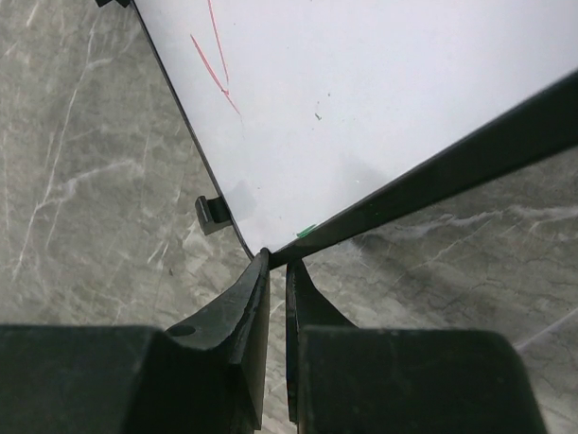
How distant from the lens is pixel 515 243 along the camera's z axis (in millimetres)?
140

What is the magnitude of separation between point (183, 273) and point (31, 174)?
19.3cm

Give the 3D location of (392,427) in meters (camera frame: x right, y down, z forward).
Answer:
(0.008, 0.016, 0.029)

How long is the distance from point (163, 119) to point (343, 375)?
0.23 m

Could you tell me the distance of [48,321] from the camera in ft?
1.17

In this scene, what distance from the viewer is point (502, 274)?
0.473 feet

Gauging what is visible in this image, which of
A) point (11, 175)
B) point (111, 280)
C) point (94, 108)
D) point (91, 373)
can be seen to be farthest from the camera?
point (11, 175)

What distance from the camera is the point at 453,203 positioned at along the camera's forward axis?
149mm

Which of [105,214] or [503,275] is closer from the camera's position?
[503,275]

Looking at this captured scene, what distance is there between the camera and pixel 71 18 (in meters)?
0.26

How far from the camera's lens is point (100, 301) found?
0.30 m

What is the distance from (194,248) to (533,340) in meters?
0.18

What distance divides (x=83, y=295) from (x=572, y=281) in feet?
1.09

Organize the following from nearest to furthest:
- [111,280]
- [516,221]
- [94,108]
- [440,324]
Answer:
1. [516,221]
2. [440,324]
3. [94,108]
4. [111,280]

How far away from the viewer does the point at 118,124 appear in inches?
9.92

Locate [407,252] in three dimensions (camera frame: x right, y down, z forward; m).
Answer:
(0.052, 0.016, 0.163)

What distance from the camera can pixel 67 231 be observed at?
31.0cm

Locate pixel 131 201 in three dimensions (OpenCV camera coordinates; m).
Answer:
(-0.110, -0.011, 0.258)

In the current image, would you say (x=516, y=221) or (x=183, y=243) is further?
(x=183, y=243)

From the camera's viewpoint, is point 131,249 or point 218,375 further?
point 131,249

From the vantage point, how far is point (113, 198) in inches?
10.57

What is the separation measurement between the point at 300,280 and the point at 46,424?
0.09 meters

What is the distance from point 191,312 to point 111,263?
3.39 inches
